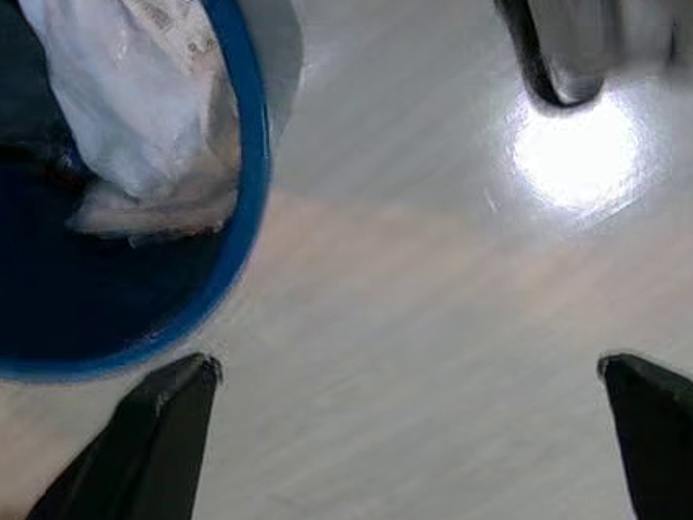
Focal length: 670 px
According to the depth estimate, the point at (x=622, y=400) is 106 mm from the camera.
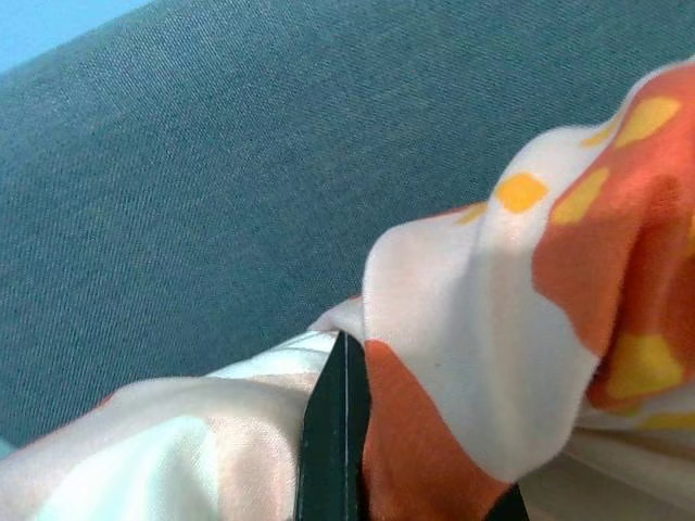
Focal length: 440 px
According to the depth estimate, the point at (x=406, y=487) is 61 mm from the camera.
